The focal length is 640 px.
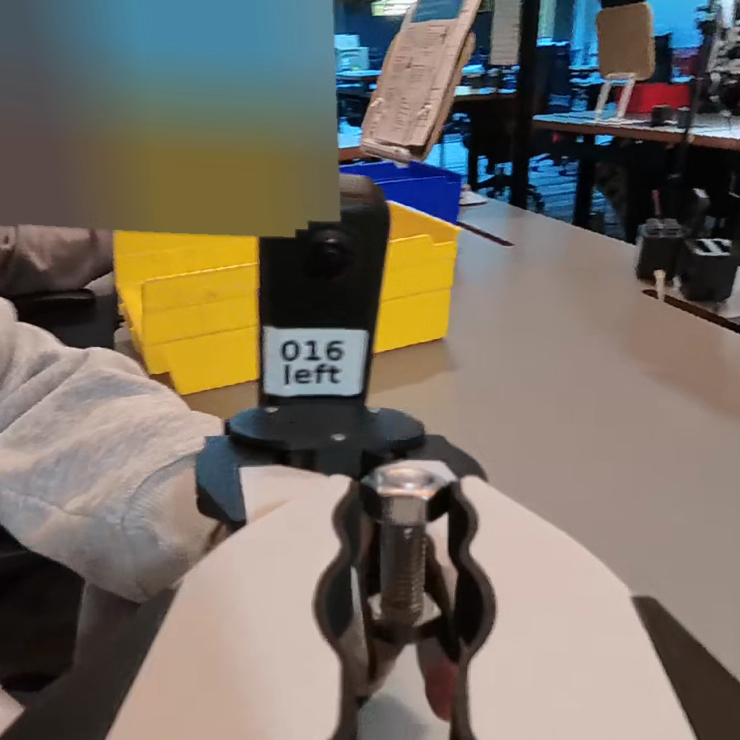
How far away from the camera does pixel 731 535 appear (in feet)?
1.139

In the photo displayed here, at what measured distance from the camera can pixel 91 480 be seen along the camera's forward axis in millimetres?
333

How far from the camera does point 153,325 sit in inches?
21.19

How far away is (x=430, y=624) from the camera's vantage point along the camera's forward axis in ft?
0.438

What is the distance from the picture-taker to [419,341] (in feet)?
2.139
